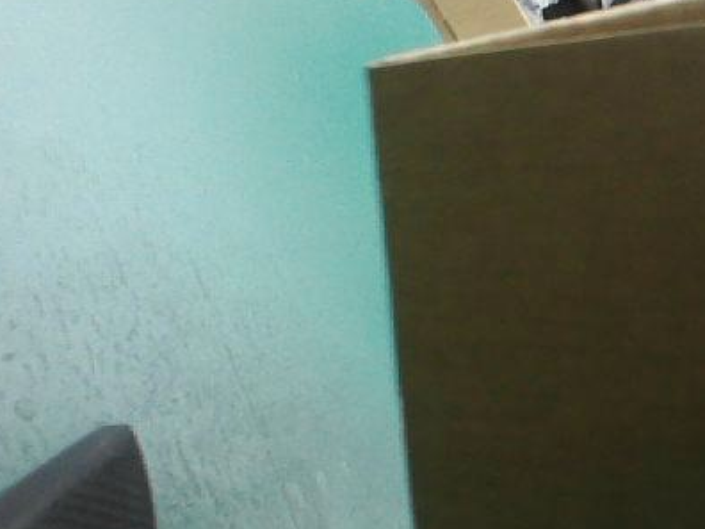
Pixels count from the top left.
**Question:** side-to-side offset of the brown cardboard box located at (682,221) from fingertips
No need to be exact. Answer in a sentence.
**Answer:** The side-to-side move that centers the gripper on the brown cardboard box located at (682,221) is 3 cm right.

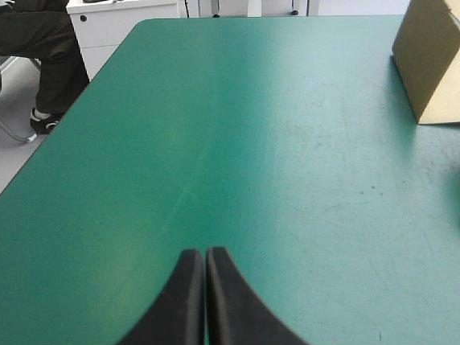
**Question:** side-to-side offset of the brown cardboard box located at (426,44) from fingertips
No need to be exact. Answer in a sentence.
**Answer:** The side-to-side move that centers the gripper on the brown cardboard box located at (426,44) is 24 cm right.

